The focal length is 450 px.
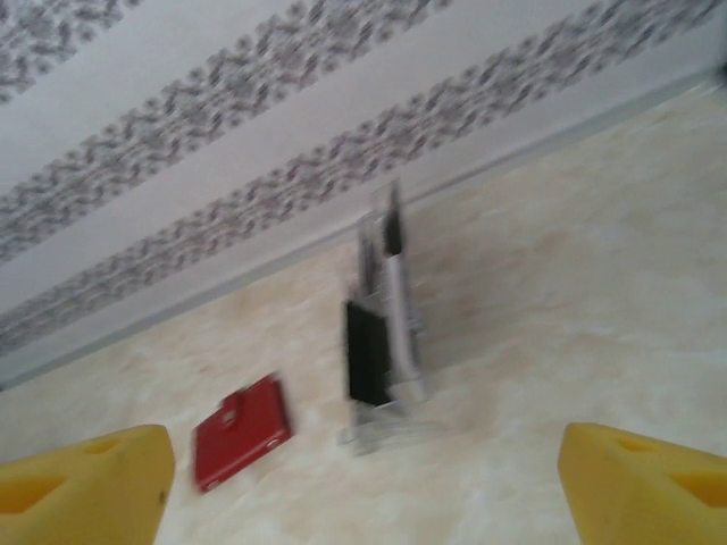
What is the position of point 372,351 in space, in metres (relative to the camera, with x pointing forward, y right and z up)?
(0.276, 0.005, -0.046)

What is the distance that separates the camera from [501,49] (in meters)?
0.435

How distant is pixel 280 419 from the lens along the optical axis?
16.49 inches

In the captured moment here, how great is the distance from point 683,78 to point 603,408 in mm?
366

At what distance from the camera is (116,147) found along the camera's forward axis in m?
0.490

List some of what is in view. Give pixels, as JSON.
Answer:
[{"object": "clear rack", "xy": [382, 429]}]

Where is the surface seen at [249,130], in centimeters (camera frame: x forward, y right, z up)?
(48.5, -12.4, 16.0)

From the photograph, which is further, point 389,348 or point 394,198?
point 394,198

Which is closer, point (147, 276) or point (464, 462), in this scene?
point (464, 462)

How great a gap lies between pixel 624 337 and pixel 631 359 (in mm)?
18

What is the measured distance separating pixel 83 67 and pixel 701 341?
57.3 centimetres

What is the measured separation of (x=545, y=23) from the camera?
1.379 feet

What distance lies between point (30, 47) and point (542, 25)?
48.1 cm

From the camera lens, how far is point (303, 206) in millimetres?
559

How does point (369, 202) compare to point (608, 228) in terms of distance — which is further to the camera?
point (369, 202)

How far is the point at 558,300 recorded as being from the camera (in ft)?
1.213

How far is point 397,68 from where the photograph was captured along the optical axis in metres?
0.445

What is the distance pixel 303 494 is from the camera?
14.83 inches
